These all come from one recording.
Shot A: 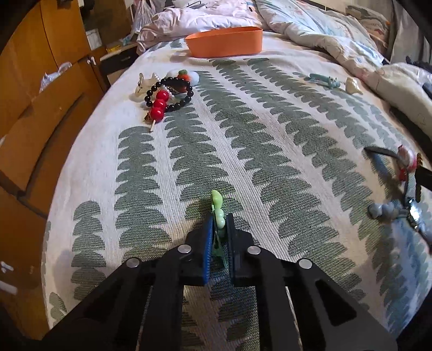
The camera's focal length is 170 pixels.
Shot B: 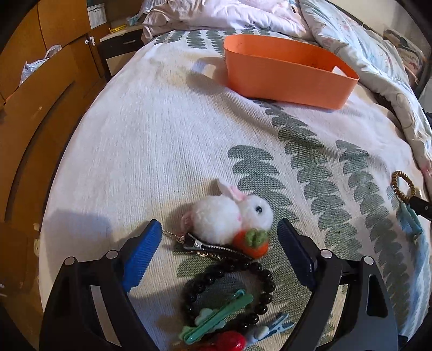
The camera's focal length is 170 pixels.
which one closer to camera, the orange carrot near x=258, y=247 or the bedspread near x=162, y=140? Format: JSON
{"answer": "orange carrot"}
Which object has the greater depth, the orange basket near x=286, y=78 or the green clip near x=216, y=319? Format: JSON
{"answer": "orange basket"}
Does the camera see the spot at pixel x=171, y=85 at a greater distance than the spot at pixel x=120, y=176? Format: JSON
{"answer": true}
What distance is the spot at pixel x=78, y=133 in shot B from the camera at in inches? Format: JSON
{"answer_in": 7}
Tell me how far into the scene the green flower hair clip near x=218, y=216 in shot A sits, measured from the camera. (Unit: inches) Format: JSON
{"answer_in": 4}
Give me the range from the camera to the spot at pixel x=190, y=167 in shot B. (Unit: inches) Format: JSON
{"answer_in": 6}
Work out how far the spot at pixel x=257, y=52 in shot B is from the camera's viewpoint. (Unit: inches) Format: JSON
{"answer_in": 9}
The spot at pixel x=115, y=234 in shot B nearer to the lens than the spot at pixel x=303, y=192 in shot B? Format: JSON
{"answer": true}
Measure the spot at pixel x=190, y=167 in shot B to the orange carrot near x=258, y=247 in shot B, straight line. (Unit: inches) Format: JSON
{"answer_in": 3}
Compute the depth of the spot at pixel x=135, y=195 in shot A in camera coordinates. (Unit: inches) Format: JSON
{"answer_in": 5}
